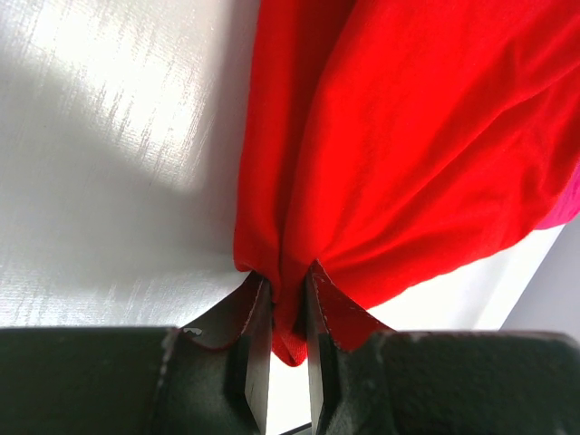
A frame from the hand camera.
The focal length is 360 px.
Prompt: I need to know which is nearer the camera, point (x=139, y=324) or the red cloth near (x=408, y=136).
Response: It's point (x=139, y=324).

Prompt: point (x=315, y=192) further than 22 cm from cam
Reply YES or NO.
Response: NO.

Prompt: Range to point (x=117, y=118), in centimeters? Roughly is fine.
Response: Depth: 9 cm.

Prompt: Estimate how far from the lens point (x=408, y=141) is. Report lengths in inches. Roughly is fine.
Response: About 6 in.

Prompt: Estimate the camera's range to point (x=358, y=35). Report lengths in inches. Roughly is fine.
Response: It's 5 in away.

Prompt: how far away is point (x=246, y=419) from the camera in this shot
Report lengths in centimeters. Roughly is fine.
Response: Roughly 7 cm.

